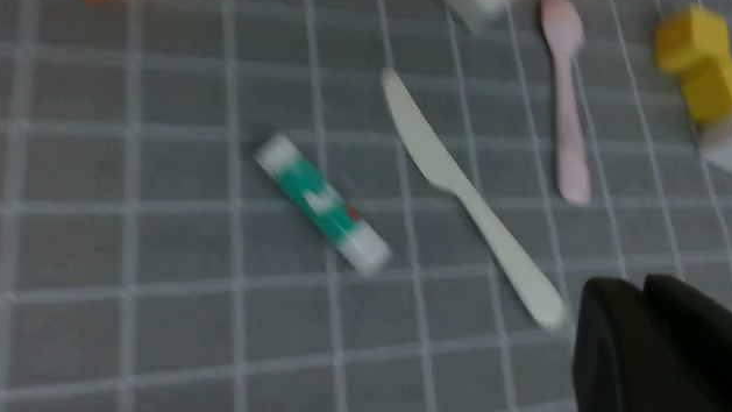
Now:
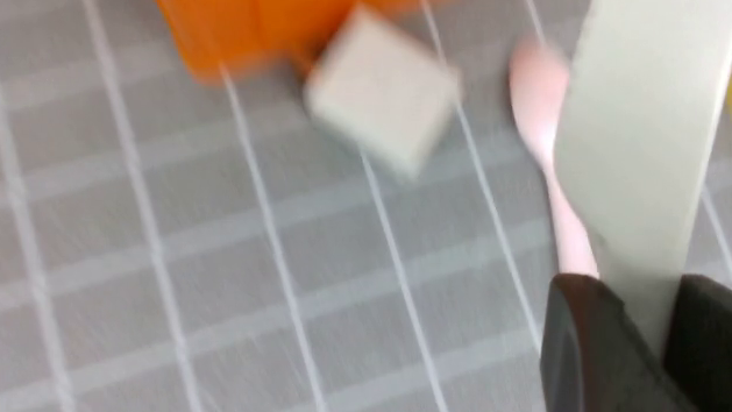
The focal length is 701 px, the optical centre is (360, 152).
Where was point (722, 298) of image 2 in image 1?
on the gripper
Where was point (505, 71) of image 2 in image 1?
[538, 2]
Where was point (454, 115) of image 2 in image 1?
[505, 12]
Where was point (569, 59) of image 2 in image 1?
[572, 12]
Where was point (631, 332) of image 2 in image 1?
on the gripper
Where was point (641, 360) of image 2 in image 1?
on the gripper
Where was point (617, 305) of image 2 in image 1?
on the gripper
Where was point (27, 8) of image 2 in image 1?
out of view
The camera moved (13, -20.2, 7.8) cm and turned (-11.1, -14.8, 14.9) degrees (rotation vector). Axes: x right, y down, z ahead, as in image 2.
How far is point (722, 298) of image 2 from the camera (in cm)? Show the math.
Match in image 1: it moves with the camera, so can't triangulate
Depth by eye ~ 10.1 cm
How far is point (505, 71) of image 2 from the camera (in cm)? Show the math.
Match in image 1: (538, 2)
Lens distortion: small
Without the rotation = (538, 2) rotated by (11.1, 14.8, -14.9) degrees = (695, -248)
Disparity in y = -248 - 71 = -319 px
Pixels from centre = -248 - 152 = -400 px
Depth = (focal length * move down - pixels from centre * move ahead) / disparity = (701 * (-20.2) - (-400) * 7.8) / (-319) = (-14160.2 - (-3120)) / (-319) = -11040.2 / (-319) = 34.6 cm
